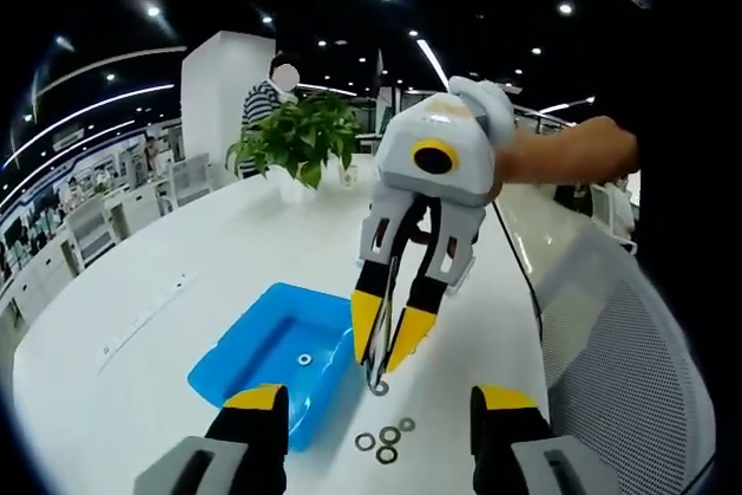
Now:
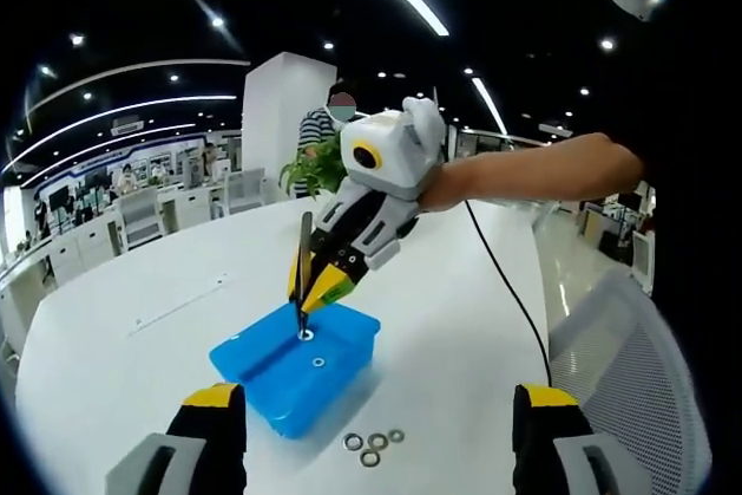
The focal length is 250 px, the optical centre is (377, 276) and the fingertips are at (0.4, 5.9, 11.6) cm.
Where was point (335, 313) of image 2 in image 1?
[307, 300]
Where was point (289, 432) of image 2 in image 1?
[299, 444]
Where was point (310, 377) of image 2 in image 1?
[302, 378]
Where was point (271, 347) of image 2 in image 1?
[251, 350]
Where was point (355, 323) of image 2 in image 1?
[331, 308]
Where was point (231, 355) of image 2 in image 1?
[212, 368]
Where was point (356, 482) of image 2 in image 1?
[373, 482]
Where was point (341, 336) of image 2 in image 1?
[321, 325]
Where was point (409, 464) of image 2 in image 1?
[427, 454]
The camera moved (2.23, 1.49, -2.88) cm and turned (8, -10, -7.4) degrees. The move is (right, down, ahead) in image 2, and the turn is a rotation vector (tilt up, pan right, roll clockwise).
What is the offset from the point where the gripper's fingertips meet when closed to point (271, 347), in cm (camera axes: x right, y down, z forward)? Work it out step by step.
Match in image 1: (251, 350)
Lens distortion: significant, but it mostly cancels in the depth
Corrected for the turn = (251, 350) rotated by (-8, 10, 7.4) degrees = (287, 369)
Disparity in y = 369 - 347 = 22 px
Pixels from centre = 369 - 276 = 93 px
Depth = (focal length * move down - pixels from centre * move ahead) / disparity = (250 * 1.49 - 93 * (-2.88)) / 22 = (372.5 - (-267.84)) / 22 = 640.34 / 22 = 29.1 cm
Right of the camera: about -13.6 cm
Down from the camera: about 9.1 cm
From the fingertips = (right, down, depth) - fingertips = (-13.6, 9.1, 29.1) - (0.4, 5.9, 11.6) = (-14.0, 3.2, 17.5) cm
Between the fingers? no
